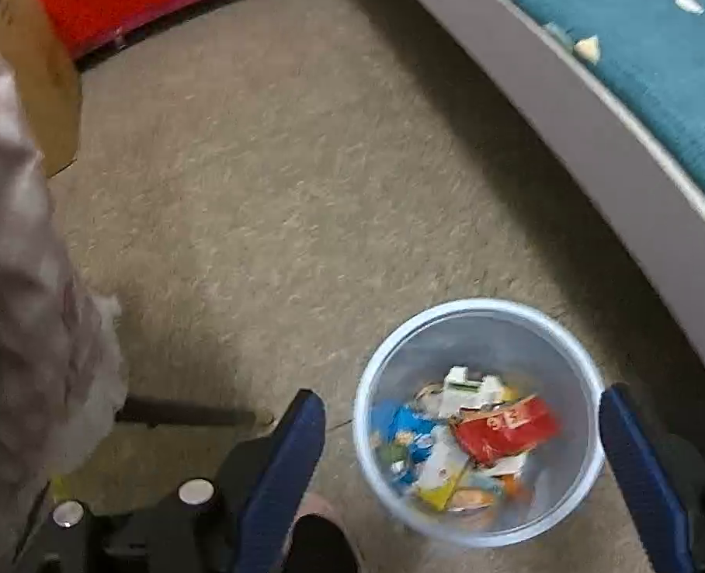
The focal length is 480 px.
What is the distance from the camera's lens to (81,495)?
0.69 m

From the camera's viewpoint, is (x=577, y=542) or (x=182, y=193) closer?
(x=577, y=542)

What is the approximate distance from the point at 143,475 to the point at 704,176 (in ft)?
2.83

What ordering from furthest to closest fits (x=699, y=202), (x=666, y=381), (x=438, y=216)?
1. (x=438, y=216)
2. (x=666, y=381)
3. (x=699, y=202)

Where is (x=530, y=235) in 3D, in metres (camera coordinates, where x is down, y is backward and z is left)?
(-0.090, -0.792, -0.311)

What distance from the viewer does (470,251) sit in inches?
31.34

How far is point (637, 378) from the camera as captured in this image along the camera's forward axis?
660 mm

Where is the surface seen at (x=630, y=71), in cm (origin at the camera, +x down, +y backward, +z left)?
(-22.0, -38.4, -26.9)

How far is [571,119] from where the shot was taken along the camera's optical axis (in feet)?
1.55

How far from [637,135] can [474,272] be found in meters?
0.42

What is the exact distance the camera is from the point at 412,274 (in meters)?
0.79

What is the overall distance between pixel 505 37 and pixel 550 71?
0.10 metres

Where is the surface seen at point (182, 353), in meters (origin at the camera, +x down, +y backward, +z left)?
(0.113, -0.777, 0.294)

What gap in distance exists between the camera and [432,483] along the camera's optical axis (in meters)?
0.55

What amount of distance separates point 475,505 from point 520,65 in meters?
0.58

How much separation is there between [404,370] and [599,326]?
14.96 inches

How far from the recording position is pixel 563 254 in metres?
0.77

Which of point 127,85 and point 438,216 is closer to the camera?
point 438,216

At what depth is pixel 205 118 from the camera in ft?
3.31

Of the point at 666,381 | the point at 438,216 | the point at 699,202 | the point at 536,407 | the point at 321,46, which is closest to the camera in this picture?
the point at 699,202

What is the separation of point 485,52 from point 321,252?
0.43m

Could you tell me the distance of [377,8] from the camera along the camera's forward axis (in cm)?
112.8

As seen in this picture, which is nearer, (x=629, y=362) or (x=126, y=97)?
(x=629, y=362)
